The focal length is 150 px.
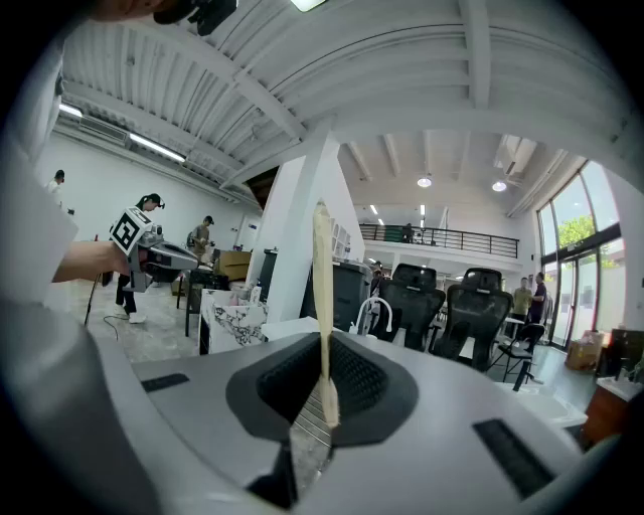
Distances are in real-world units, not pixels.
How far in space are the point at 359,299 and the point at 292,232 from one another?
2.655 ft

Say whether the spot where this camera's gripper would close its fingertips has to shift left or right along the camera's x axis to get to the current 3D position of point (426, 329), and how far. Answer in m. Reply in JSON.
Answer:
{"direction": "right", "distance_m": 0.836}

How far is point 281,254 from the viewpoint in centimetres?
129.3

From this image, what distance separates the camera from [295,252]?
1.217m

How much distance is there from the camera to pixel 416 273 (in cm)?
100.6

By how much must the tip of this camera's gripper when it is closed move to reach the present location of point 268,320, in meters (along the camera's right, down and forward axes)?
(-0.493, 0.505, 1.134)

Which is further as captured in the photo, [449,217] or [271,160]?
[449,217]

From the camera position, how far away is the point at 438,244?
494.9cm

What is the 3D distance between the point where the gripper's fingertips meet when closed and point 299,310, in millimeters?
1342

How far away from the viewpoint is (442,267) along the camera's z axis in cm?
474.1

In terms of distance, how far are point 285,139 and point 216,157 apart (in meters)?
1.585

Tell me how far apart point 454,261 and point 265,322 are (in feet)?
19.615

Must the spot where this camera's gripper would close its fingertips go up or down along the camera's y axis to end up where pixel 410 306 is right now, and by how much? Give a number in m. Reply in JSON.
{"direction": "down", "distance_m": 0.330}

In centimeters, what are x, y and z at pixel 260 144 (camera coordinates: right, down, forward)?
(-105.4, -184.0, 203.4)

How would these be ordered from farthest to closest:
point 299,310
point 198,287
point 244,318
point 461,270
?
point 461,270 > point 198,287 > point 299,310 > point 244,318

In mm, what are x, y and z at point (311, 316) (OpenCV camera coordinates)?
(-124, 547, 1350)

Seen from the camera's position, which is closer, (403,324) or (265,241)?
(403,324)

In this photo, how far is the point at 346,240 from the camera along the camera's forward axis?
344.7 cm

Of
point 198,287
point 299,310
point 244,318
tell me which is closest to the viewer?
point 244,318

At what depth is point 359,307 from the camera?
1.259m

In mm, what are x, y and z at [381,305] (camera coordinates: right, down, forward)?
(483, 408, 1216)

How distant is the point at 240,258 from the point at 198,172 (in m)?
3.178

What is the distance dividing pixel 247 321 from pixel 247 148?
108.28 inches

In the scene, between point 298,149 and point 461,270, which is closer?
point 298,149

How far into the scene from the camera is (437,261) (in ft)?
15.965

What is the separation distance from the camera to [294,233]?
1255mm

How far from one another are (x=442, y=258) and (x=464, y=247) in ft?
3.016
